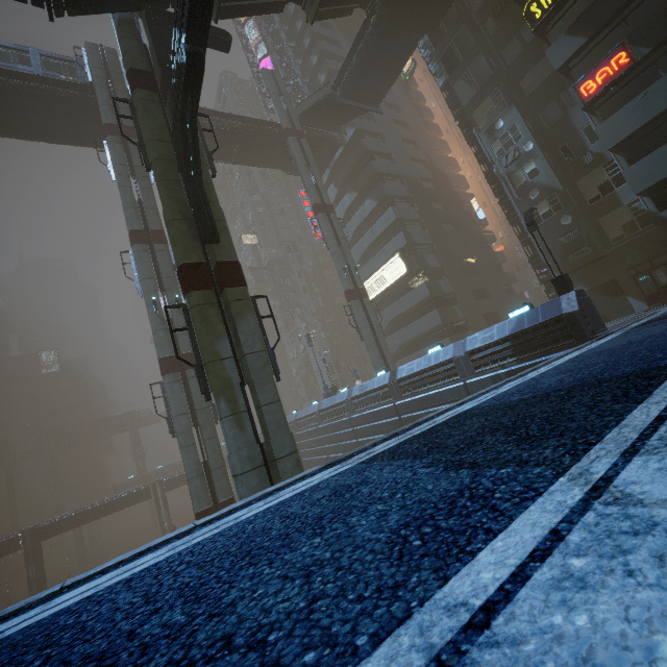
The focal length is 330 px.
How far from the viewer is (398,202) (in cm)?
3697

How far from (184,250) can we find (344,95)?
26424 mm

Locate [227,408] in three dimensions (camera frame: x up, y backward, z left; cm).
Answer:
(-235, -1053, 334)

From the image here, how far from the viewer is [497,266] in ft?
138

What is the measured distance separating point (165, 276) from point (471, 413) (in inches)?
868

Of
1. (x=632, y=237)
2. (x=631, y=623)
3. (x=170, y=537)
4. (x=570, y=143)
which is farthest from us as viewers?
(x=570, y=143)

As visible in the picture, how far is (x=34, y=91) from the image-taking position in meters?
24.2

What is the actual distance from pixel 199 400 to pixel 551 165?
27.9 meters

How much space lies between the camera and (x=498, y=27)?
2492 centimetres

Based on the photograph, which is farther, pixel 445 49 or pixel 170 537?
pixel 445 49

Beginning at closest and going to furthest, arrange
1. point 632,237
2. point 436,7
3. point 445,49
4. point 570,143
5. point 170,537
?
1. point 170,537
2. point 632,237
3. point 570,143
4. point 436,7
5. point 445,49

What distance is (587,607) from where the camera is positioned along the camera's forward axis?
35.5 inches

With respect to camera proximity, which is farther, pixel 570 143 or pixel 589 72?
pixel 570 143

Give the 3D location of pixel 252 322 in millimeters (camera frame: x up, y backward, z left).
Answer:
(392, -11945, 2893)

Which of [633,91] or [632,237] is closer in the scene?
[633,91]

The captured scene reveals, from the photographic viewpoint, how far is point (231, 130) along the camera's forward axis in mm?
32500

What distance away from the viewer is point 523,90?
24.3 m

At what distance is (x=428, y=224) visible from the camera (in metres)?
37.3

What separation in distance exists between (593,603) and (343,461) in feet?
14.1

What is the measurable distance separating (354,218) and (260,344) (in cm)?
3224

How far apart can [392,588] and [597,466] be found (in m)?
1.24

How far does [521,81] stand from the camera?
80.0ft

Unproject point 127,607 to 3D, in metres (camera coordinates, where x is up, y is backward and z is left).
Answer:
(-1.75, -2.13, 1.32)
